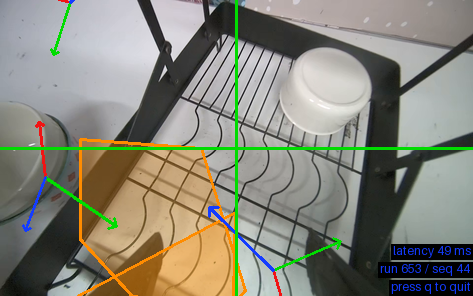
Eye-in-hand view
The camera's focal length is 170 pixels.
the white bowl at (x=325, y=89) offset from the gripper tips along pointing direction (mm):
146
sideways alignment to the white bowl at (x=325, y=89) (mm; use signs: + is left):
-112
